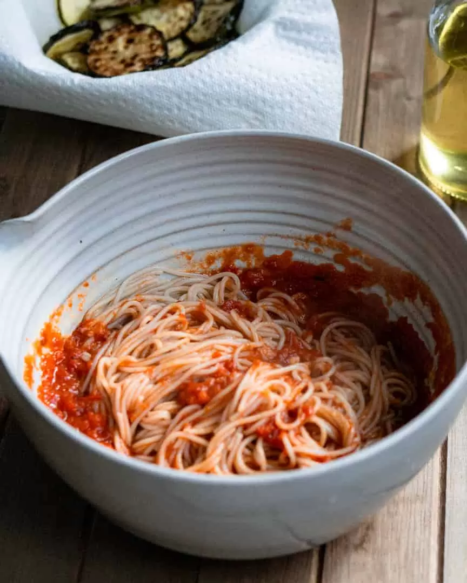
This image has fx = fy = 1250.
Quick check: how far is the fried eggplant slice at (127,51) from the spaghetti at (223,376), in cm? 27.9
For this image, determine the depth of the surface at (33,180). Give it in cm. 77.2
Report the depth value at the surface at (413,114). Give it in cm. 80.7
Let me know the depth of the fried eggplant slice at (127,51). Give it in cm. 80.5
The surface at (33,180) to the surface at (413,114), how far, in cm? 24.6
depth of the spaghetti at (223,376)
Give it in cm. 61.7
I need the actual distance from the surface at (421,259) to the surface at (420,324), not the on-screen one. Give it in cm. 3.3
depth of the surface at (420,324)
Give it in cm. 63.4
